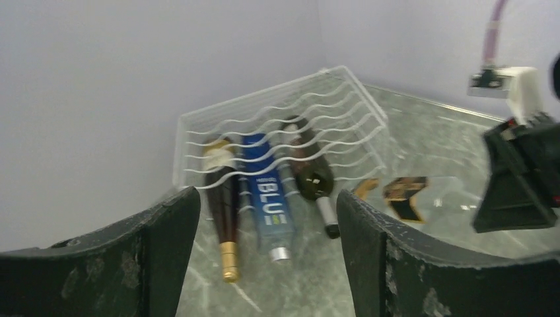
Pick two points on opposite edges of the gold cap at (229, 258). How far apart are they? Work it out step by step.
True size ≈ 6.5 cm
Opposite edges: (227, 241), (232, 282)
Size in pixels = √((232 - 227)² + (282 - 241)²) = 41 px
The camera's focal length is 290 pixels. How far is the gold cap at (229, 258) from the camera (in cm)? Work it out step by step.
Depth = focal length × true size / size in pixels = 290 × 6.5 / 41 = 46.0 cm
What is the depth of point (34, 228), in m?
0.516
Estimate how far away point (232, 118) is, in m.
0.623
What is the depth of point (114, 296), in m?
0.073
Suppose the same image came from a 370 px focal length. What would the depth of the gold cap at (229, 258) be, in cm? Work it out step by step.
Depth = focal length × true size / size in pixels = 370 × 6.5 / 41 = 58.7 cm
